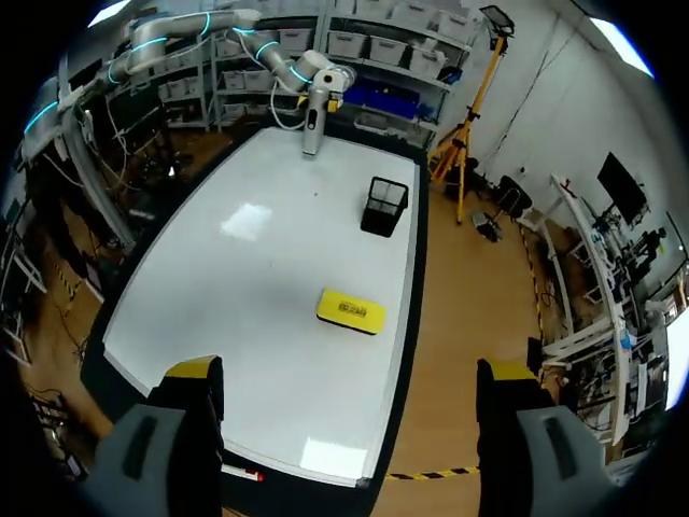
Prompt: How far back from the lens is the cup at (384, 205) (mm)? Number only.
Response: 422

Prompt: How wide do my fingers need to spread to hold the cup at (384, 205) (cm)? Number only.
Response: 7.3

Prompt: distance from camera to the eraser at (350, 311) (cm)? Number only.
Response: 36.6

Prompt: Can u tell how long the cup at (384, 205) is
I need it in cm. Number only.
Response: 12.3

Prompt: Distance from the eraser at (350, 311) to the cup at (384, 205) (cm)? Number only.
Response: 20.9

